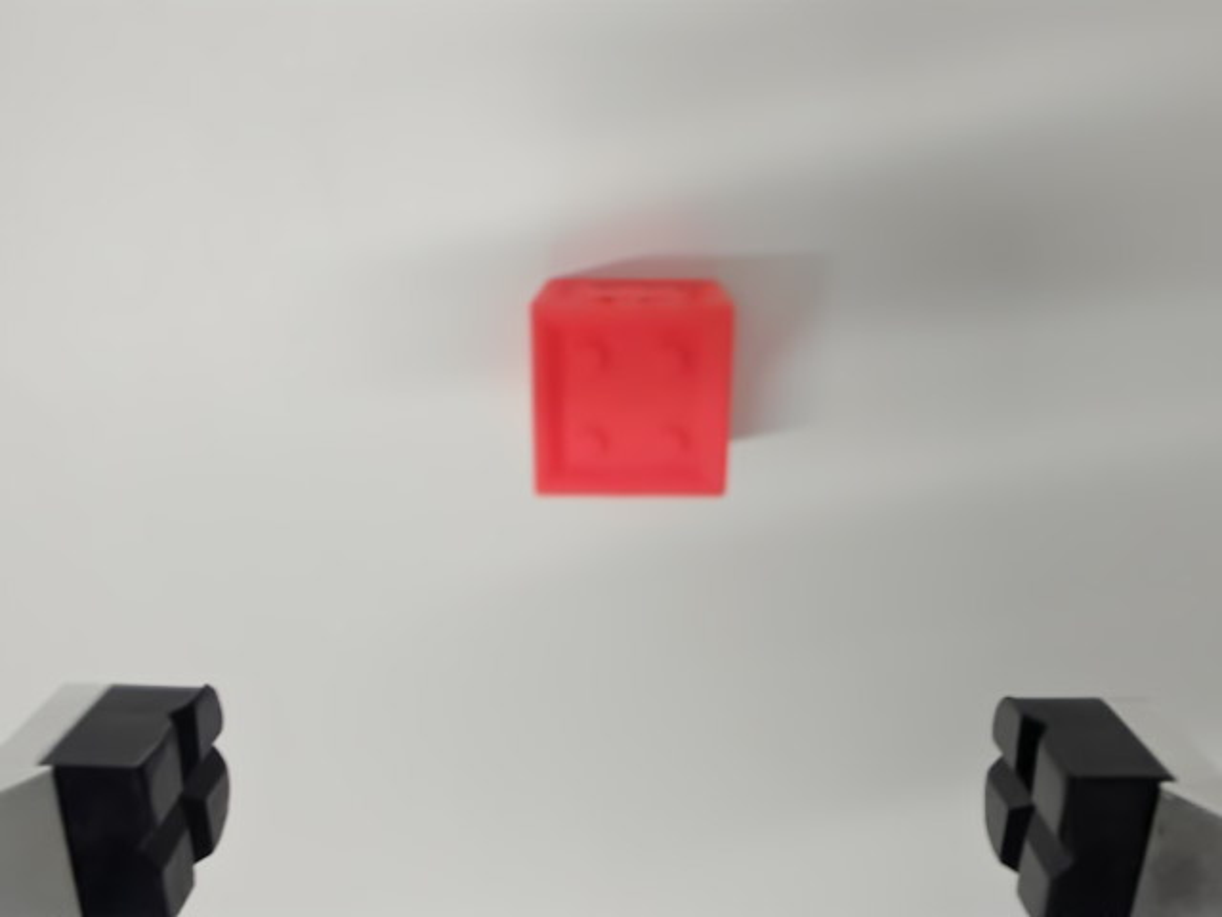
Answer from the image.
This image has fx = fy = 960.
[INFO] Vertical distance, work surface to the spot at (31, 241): 0.0 cm.
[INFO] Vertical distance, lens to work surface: 30.5 cm.
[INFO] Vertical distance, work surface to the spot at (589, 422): 5.2 cm.
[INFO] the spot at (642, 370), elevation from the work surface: 5.1 cm.
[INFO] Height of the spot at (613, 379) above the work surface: 5.1 cm.
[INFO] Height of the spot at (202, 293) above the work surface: 0.0 cm.
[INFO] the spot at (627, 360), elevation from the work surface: 5.1 cm.
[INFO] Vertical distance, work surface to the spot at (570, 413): 5.2 cm.
